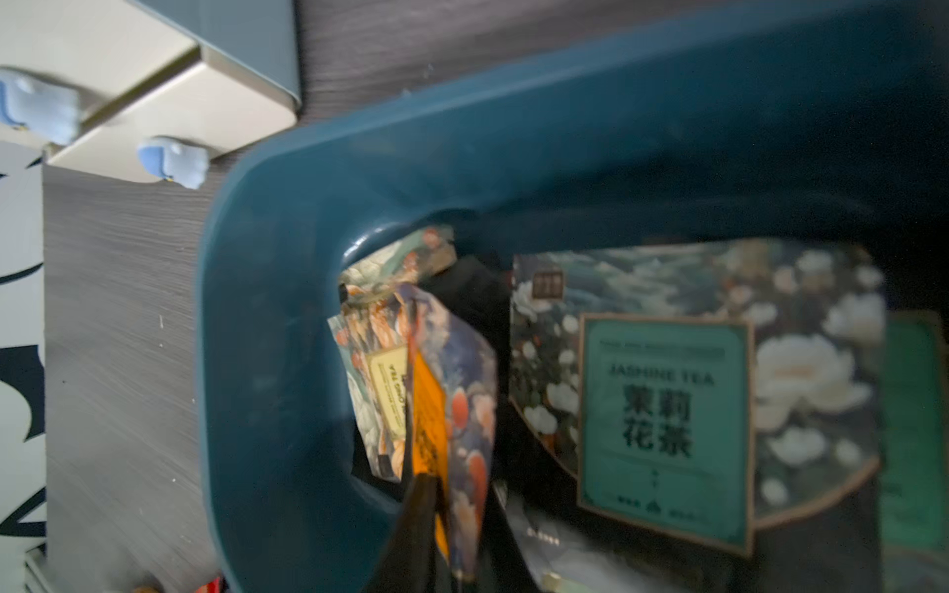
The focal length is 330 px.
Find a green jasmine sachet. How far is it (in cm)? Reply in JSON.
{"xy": [662, 426], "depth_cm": 8.1}
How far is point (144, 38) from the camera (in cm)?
12.8
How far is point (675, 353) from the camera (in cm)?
8.0
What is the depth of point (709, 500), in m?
0.078
